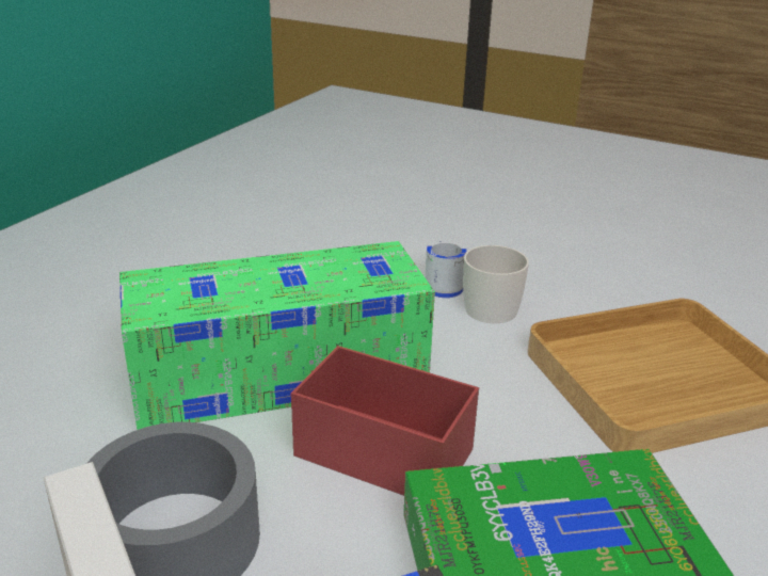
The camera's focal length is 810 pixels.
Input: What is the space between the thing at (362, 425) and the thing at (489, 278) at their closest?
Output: 15.3 cm
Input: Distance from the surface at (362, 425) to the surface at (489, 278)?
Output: 21.5 cm
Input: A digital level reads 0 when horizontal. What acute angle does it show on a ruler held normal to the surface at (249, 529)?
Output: 0°
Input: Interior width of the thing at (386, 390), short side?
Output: 5.8 cm
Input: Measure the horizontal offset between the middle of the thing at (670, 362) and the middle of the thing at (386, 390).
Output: 22.7 cm
